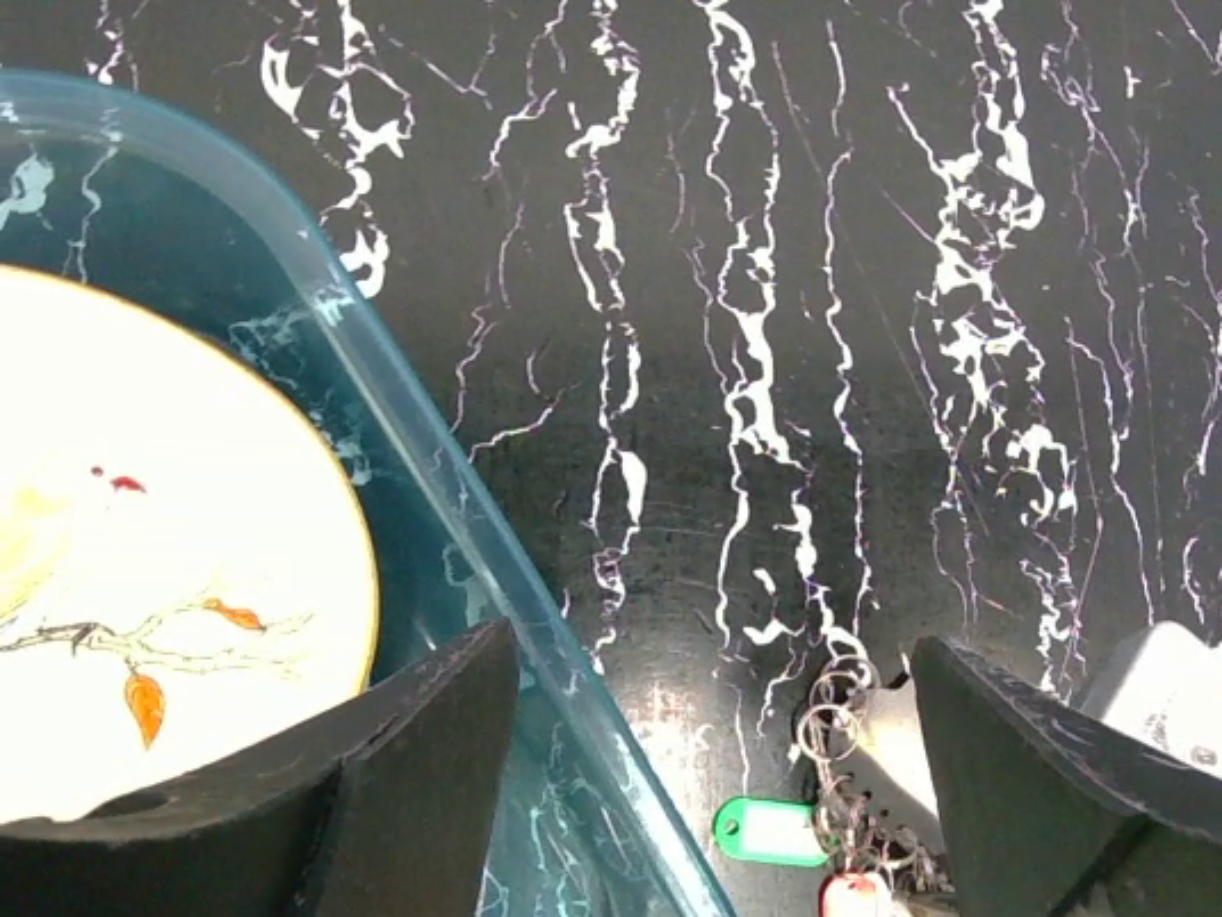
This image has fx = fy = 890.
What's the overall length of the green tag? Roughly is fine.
Roughly 42 mm.
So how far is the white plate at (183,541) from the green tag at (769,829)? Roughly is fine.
Roughly 223 mm.
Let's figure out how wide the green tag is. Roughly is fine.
Roughly 23 mm.
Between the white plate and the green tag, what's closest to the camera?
The white plate.
